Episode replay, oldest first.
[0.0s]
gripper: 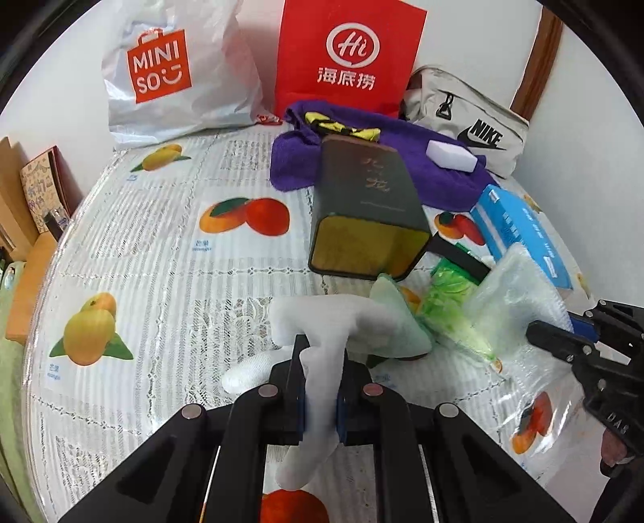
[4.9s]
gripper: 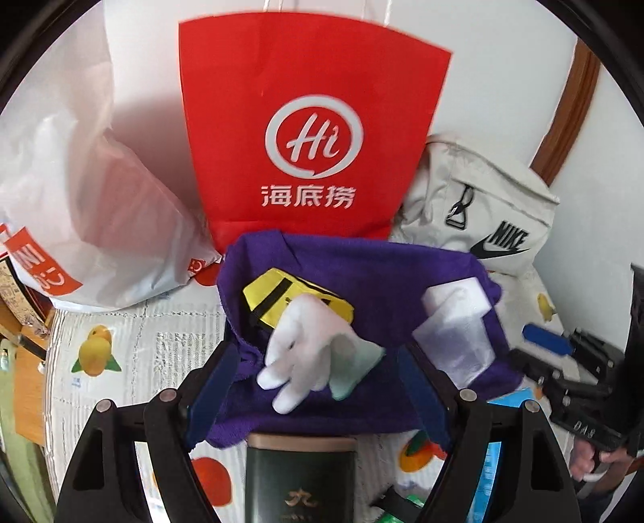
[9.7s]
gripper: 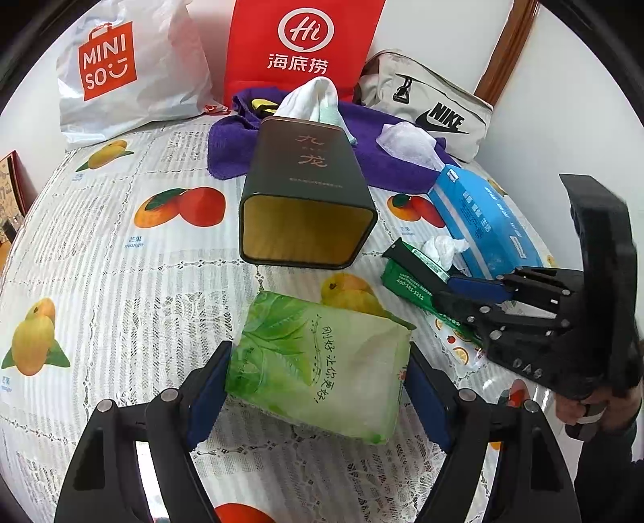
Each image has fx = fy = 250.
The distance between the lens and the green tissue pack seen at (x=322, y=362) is 0.10 meters.
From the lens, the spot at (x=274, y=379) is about 0.09 meters away.
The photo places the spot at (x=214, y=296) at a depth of 0.15 meters.
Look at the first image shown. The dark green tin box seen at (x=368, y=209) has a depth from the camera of 0.15 meters.
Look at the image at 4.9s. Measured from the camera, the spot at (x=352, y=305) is 0.28 meters away.
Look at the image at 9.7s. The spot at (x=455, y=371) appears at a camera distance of 0.16 meters.
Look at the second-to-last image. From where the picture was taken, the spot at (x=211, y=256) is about 0.29 meters away.
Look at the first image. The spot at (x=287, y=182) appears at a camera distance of 0.24 meters.
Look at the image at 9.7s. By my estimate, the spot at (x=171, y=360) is 0.12 meters from the camera.
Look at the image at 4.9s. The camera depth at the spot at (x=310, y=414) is 0.19 meters.
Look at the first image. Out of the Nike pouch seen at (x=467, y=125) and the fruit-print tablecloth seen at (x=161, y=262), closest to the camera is the fruit-print tablecloth.
